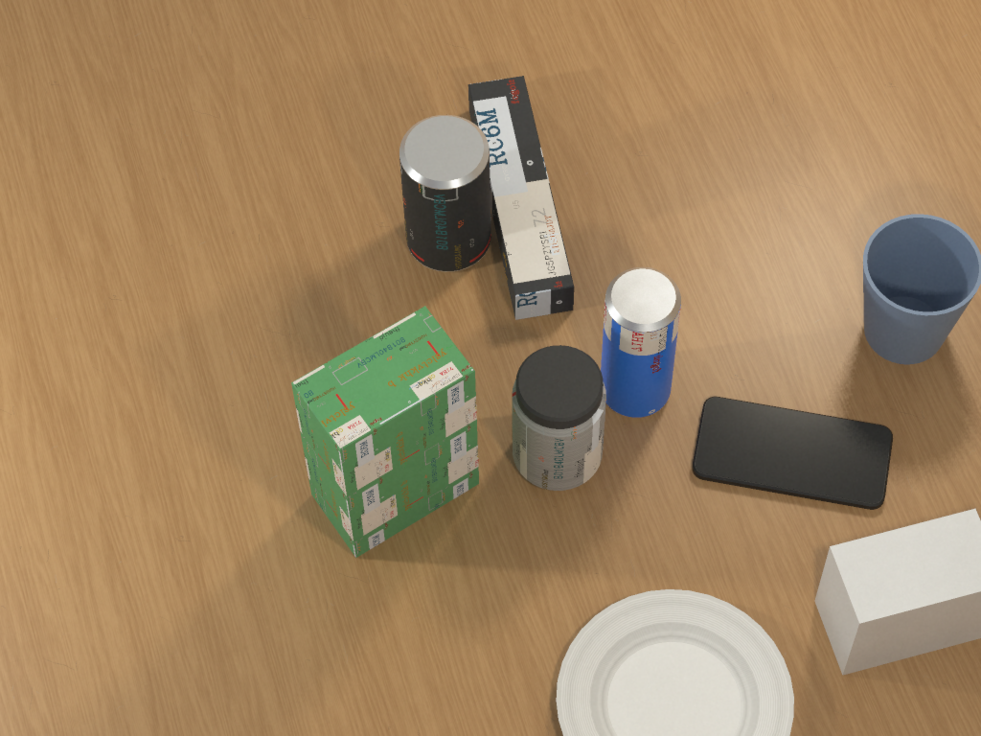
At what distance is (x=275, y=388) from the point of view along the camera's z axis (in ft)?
5.604

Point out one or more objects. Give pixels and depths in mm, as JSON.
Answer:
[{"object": "box", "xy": [522, 200], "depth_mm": 1745}]

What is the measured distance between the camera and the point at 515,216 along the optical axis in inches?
68.45

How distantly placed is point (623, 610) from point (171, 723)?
32.4cm

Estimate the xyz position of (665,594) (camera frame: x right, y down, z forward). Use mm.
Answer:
(123, 160, 1607)

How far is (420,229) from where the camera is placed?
171.2cm

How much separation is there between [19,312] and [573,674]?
516 millimetres

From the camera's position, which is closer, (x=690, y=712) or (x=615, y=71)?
(x=690, y=712)

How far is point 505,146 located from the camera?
177.1 cm

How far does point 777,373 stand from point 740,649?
23.0cm

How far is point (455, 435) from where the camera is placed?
157.9 centimetres

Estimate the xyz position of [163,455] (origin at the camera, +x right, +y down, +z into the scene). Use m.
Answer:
(-0.241, 0.065, 1.681)

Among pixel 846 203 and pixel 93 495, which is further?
pixel 846 203

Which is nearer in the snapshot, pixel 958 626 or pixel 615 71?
pixel 958 626

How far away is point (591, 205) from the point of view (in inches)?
70.29

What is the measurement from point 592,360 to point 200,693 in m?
0.358

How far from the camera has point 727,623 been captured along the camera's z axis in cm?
159.7

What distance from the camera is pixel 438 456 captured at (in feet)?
5.212
